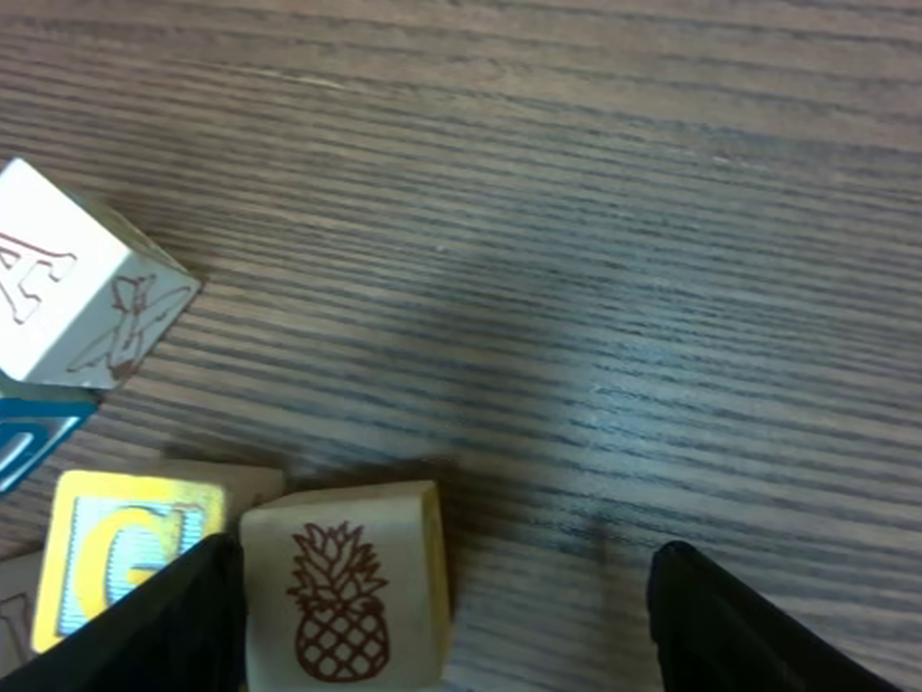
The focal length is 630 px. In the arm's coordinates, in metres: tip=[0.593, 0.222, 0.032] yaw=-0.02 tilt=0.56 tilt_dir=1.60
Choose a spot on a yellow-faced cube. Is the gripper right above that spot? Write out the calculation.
Yellow-faced cube: at (131, 519)
Going straight down, the gripper lands at: (466, 533)
Offset right in the picture ≈ -0.054 m
Offset up in the picture ≈ 0.006 m
Picture right, in the arm's axes = (cos(yaw), sin(yaw)) = (cos(-0.02), sin(-0.02)) = (1.000, -0.020)
Picture up, in the arm's axes = (-sin(yaw), cos(yaw)) = (0.020, 1.000)
Move = offset right × picture right + offset up × picture up = -0.054 × (1.000, -0.020) + 0.006 × (0.020, 1.000) = (-0.054, 0.007) m
Goal = tip + move = (0.593, 0.222) + (-0.054, 0.007) = (0.539, 0.229) m
Distance to move = √((-0.054)² + 0.007²) = 0.054 m
Lined up (within 0.02 m)? 0.054 ≥ 0.02, so no
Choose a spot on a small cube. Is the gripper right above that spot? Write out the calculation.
Small cube: at (64, 295)
Going straight down, the gripper lands at: (466, 533)
Offset right in the picture ≈ -0.070 m
Offset up in the picture ≈ 0.045 m
Picture right, in the arm's axes = (cos(yaw), sin(yaw)) = (cos(-0.02), sin(-0.02)) = (1.000, -0.020)
Picture up, in the arm's axes = (-sin(yaw), cos(yaw)) = (0.020, 1.000)
Move = offset right × picture right + offset up × picture up = -0.070 × (1.000, -0.020) + 0.045 × (0.020, 1.000) = (-0.069, 0.046) m
Goal = tip + move = (0.593, 0.222) + (-0.069, 0.046) = (0.524, 0.268) m
Distance to move = √((-0.069)² + 0.046²) = 0.083 m
Lined up (within 0.02 m)? 0.083 ≥ 0.02, so no
